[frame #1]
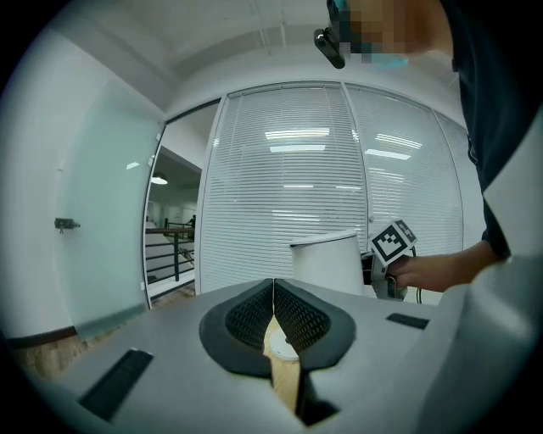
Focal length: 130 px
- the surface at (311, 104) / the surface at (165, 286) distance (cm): 304.0
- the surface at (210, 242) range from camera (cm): 85.9
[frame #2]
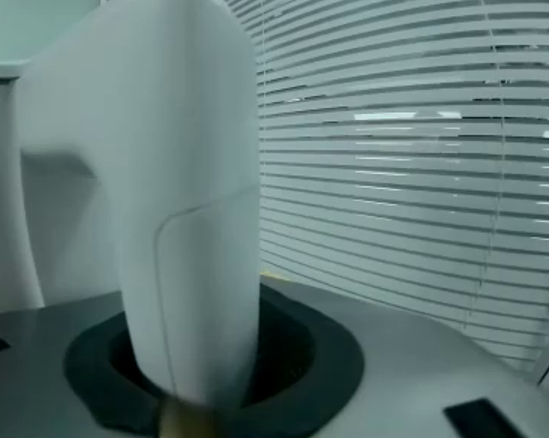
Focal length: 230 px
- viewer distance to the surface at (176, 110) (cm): 4.0
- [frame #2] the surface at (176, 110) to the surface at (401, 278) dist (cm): 41.8
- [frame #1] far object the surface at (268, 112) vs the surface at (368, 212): surface at (268, 112)
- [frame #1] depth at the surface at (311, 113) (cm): 83.1
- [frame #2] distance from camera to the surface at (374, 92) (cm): 32.1
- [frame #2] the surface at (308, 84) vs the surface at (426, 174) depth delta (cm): 6.1
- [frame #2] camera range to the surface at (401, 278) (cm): 36.9
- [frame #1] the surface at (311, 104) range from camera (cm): 83.8
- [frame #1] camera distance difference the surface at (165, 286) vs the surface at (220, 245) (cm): 72.8
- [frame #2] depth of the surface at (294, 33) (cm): 35.4
